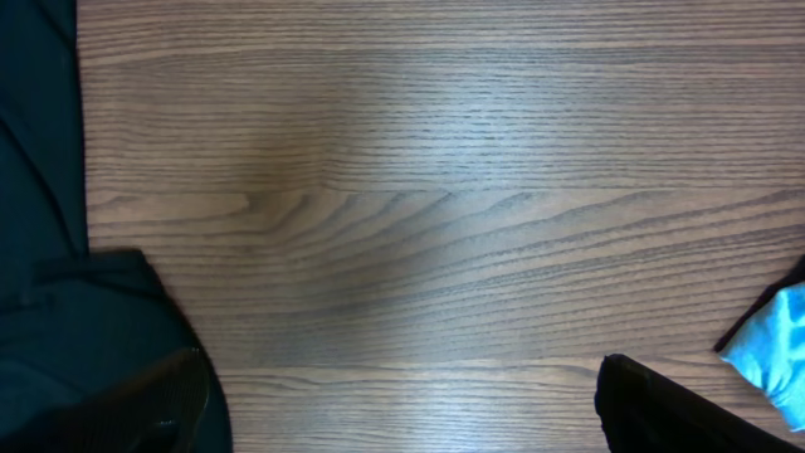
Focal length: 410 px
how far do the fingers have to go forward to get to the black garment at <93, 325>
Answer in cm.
13.8
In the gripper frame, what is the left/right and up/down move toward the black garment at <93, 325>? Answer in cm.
left: 20.3, then down: 10.2
